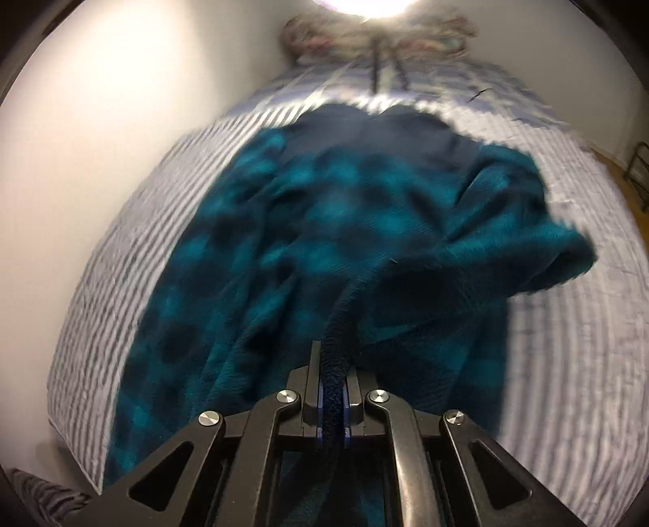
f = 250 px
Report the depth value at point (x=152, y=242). 0.311 meters
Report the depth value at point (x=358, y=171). 0.253 meters
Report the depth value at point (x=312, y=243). 0.211 meters
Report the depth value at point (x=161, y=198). 0.366 meters
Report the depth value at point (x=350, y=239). 0.207 meters
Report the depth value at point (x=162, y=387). 0.173 meters
